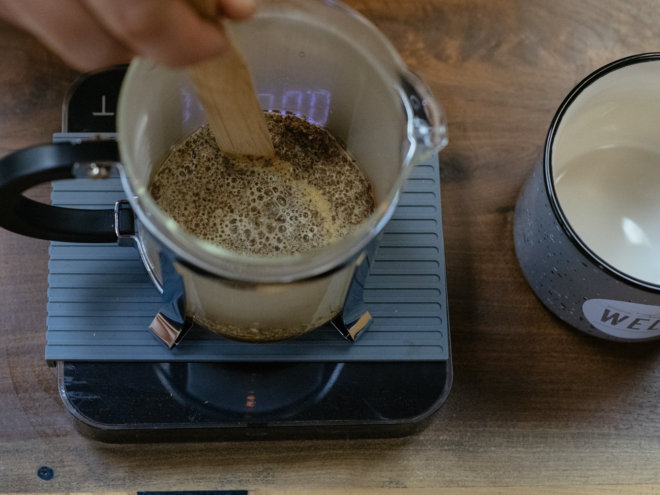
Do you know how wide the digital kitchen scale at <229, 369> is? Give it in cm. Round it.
16 cm.
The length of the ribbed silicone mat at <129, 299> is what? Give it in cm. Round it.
16 cm.
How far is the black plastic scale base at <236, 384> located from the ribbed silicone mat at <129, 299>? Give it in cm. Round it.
5 cm.
